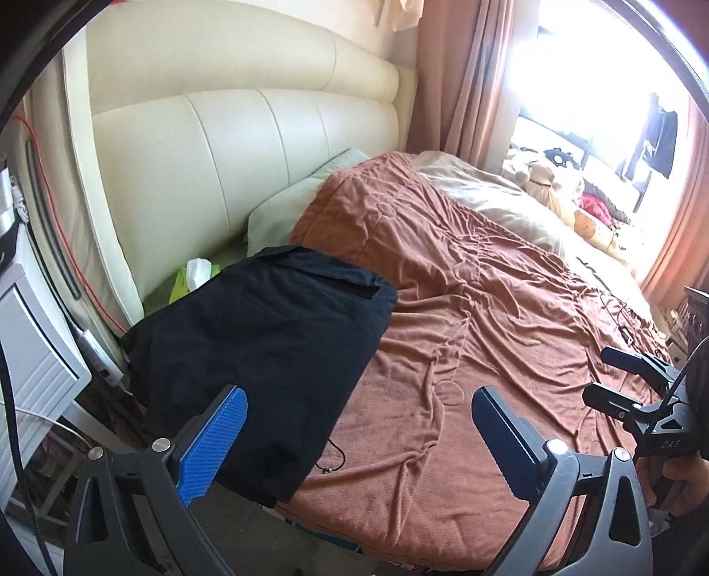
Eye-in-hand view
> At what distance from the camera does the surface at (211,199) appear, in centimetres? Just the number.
44.8
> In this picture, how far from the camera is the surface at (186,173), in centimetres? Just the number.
37.6
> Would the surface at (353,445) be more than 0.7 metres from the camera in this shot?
no
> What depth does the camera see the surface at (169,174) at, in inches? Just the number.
13.7
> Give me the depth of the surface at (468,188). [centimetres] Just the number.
100.6
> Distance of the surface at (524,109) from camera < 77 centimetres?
no
